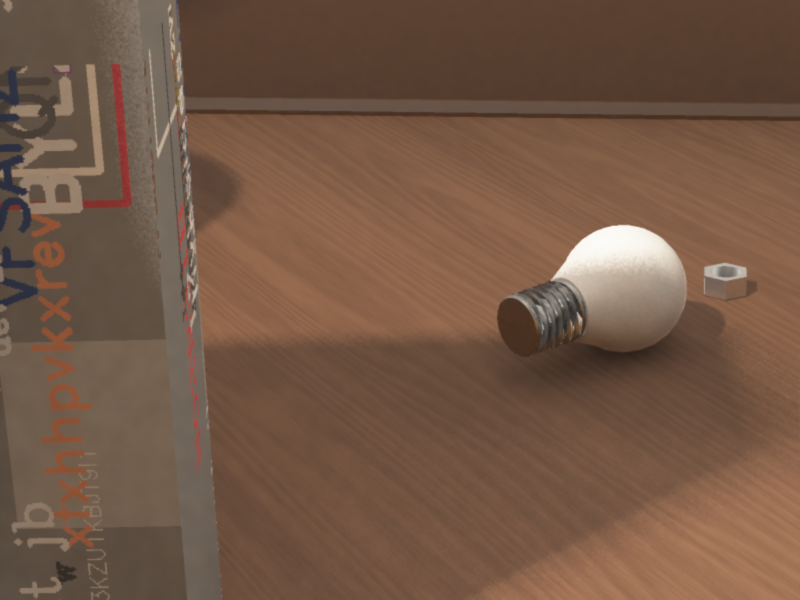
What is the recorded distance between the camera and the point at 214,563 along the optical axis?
1.175 feet

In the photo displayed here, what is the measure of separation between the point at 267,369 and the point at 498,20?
16.4cm

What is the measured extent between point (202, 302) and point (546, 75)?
15.2 centimetres

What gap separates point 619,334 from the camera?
448mm

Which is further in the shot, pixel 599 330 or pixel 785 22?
pixel 785 22

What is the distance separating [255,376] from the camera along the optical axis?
1.494ft

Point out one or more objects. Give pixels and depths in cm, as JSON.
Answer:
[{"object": "bulb", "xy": [600, 296], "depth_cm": 44.4}]

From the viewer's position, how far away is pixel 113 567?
0.32 meters

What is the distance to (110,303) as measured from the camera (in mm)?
303

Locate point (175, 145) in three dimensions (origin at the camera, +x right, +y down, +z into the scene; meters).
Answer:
(-0.034, -0.024, 0.320)

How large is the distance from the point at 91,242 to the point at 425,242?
0.761 ft

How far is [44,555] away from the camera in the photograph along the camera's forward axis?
1.048 ft

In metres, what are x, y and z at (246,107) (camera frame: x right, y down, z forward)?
(-0.046, -0.057, 0.624)

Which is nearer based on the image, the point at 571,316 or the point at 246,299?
the point at 571,316

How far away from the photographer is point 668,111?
1.991ft

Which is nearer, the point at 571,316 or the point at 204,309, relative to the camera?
the point at 571,316

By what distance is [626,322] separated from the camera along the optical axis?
0.45 m
